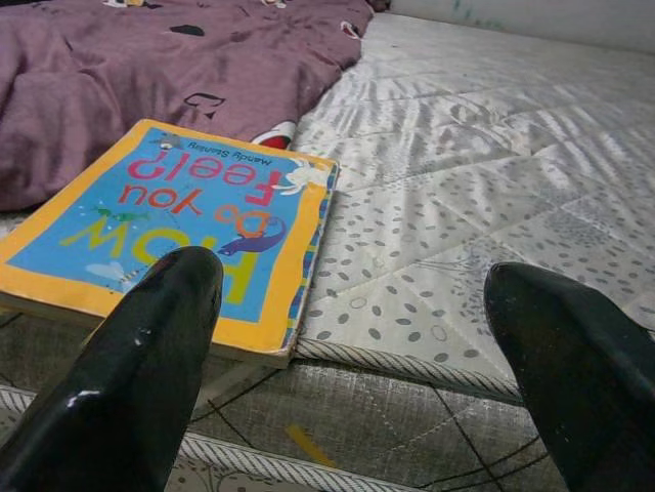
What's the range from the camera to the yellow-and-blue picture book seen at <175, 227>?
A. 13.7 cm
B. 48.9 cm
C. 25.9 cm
C
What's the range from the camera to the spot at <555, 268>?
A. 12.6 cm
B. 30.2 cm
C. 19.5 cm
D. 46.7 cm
B
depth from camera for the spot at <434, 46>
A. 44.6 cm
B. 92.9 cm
B
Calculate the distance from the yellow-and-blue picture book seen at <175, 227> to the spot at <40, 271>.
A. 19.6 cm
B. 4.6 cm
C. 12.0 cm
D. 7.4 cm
D
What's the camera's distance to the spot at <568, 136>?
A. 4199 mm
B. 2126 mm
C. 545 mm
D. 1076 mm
C
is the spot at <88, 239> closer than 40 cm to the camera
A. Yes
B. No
A
